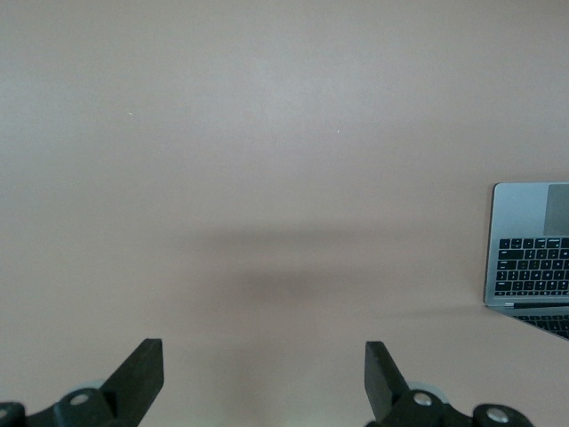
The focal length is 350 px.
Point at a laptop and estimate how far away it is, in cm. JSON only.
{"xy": [526, 288], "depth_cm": 57.4}
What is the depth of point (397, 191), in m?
0.556
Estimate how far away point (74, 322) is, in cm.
60.8
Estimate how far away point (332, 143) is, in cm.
54.4
